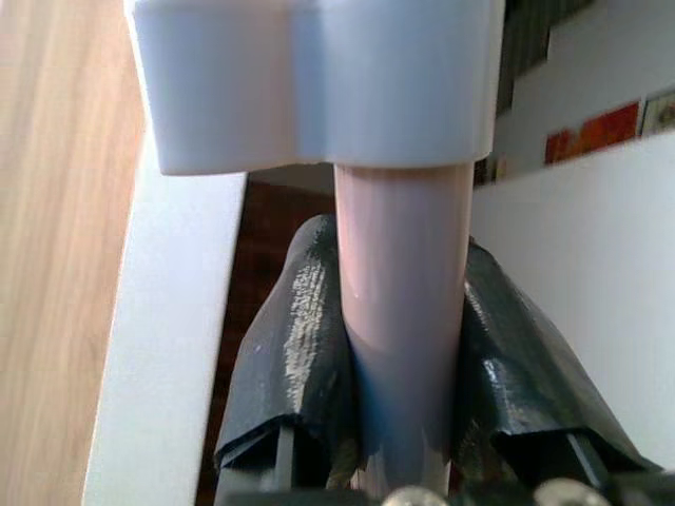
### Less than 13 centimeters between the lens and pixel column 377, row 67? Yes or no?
Yes

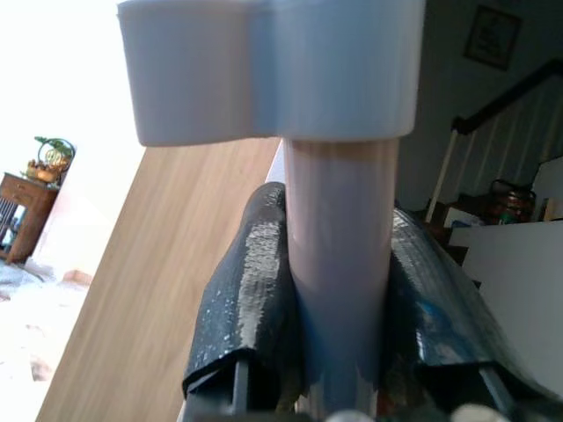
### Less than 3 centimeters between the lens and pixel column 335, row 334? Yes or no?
No

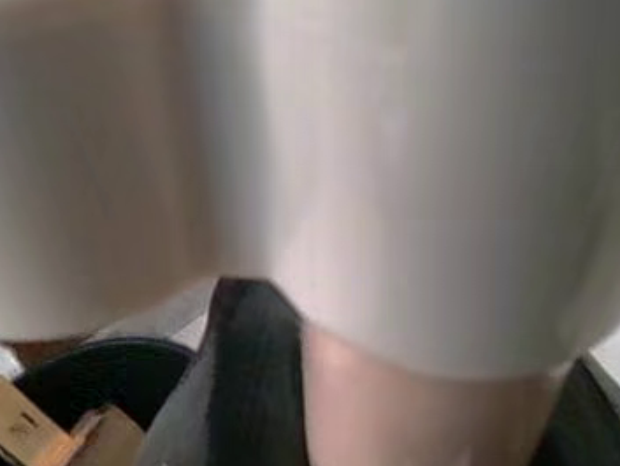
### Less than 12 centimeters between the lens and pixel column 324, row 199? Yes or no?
Yes

